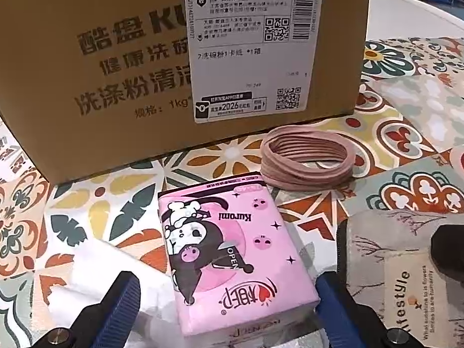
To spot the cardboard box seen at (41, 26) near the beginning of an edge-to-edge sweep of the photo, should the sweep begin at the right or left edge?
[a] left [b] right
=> [a]
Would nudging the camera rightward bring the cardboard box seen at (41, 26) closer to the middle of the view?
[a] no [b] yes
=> [a]
